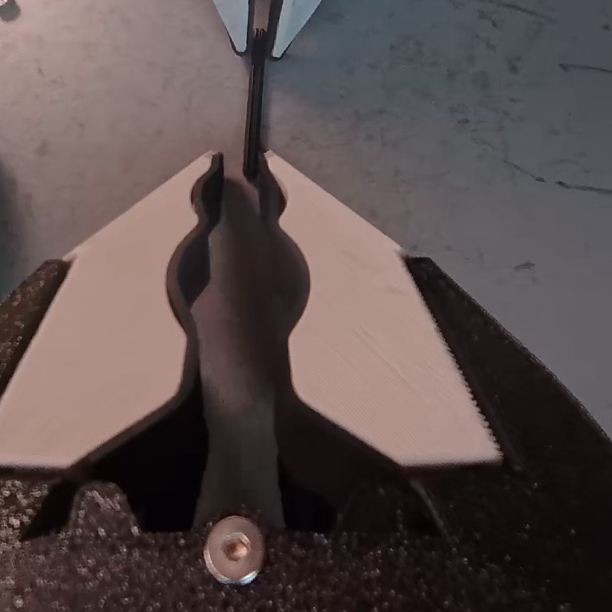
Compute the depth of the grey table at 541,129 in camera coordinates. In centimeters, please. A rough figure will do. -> I'd estimate 16 centimeters.
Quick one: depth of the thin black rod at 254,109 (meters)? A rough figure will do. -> 0.15 meters.
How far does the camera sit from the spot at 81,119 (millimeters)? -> 148 millimeters, roughly.
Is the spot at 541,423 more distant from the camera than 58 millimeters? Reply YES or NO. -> YES
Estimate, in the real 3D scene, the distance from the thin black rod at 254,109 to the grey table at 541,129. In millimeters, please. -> That's roughly 85 millimeters.
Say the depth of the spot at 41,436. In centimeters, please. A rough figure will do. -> About 7 centimeters.
